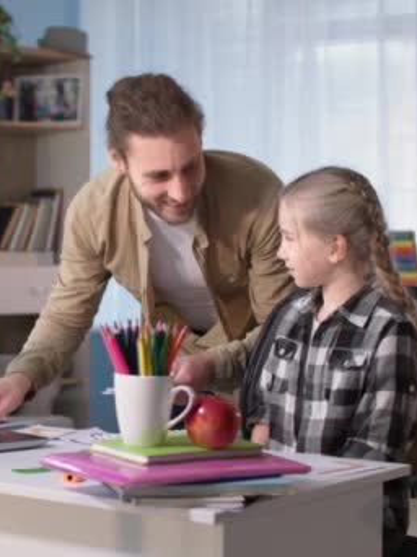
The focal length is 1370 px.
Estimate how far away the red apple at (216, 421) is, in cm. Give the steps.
Edges: (212, 393), (212, 449)
Actual size ~ 7.2 cm
Size in the image = 449 - 393 = 56 px
Depth = focal length * actual size / size in the image = 1370 * 7.2 / 56 = 176.1 cm
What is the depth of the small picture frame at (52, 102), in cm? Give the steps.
Edges: (14, 99), (82, 99)
Actual size ~ 27.7 cm
Size in the image = 82 - 14 = 68 px
Depth = focal length * actual size / size in the image = 1370 * 27.7 / 68 = 558.1 cm
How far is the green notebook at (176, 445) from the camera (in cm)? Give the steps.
Edges: (96, 452), (249, 441)
Actual size ~ 19.7 cm
Size in the image = sqrt((249 - 96)**2 + (452 - 441)**2) = 153 px
Depth = focal length * actual size / size in the image = 1370 * 19.7 / 153 = 176.4 cm
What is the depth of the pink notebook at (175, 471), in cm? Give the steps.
Edges: (43, 465), (310, 468)
Actual size ~ 33.4 cm
Size in the image = sqrt((310 - 43)**2 + (468 - 465)**2) = 267 px
Depth = focal length * actual size / size in the image = 1370 * 33.4 / 267 = 171.4 cm
